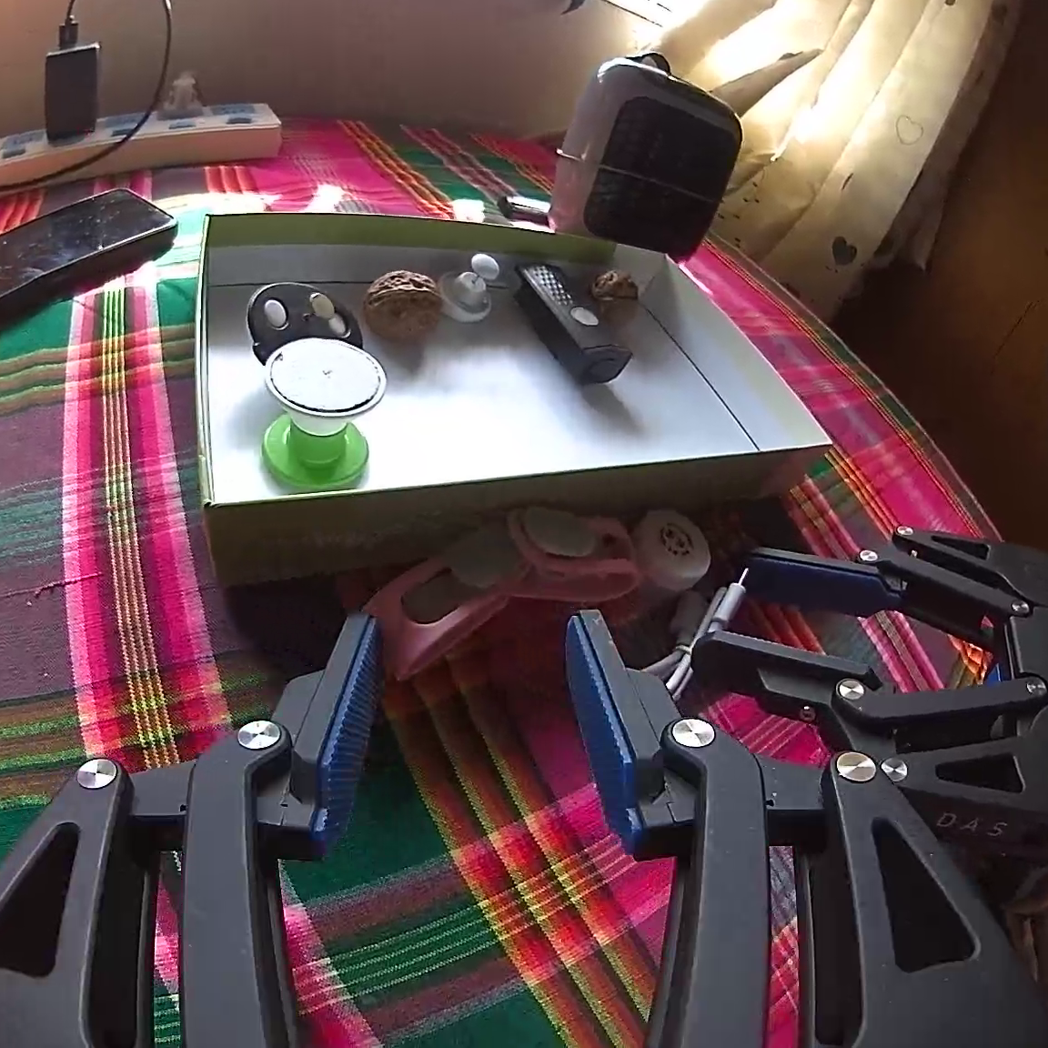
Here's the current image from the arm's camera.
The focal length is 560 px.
If something is placed just left of the black phone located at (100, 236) in the picture, is it on the side of the black phone that faces the walnut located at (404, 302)? Answer: no
In the camera view, does sliding the white lid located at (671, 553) away from the power strip mean moving it left or right? Answer: right
Which fits the blank to make this true, farther from or closer to: 'the black phone is ___ the camera than the power strip'? Answer: closer to
Was the camera aimed too far right to have the power strip centred? Answer: yes
After a quarter turn clockwise of the image, which of the power strip or the white lid lies closer to the right edge? Answer: the power strip
If a robot mixed up left and right and fetched what it thought was the left one of the white lid and the black phone in this image, which would it bring, the black phone or the white lid? Answer: the white lid
